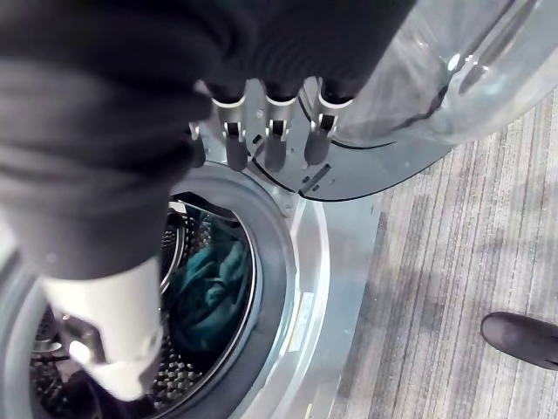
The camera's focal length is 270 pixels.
Query: Estimate how far from the lens pixel (227, 140) is.
1. 9.7 cm 2. 5.8 cm 3. 16.2 cm 4. 27.0 cm
Result: 3
Query: Let me know the depth of pixel (349, 59).
1. 2.0 cm 2. 1.0 cm 3. 7.0 cm 4. 3.7 cm
Result: 3
Query: Tell me the distance from the viewpoint to pixel (69, 212).
1. 7.9 cm 2. 5.1 cm
Result: 2
Query: Is pixel (330, 396) nearer the camera than pixel (170, 121), or is it the reverse?
1. pixel (330, 396) 2. pixel (170, 121)
Result: 2
Query: Pixel (468, 258): more than 31 cm from the lens or not?
1. Yes 2. No
Result: 1
Query: Straight-line distance, pixel (330, 396) to pixel (468, 258)?
1. 22.7 cm 2. 34.7 cm
Result: 2
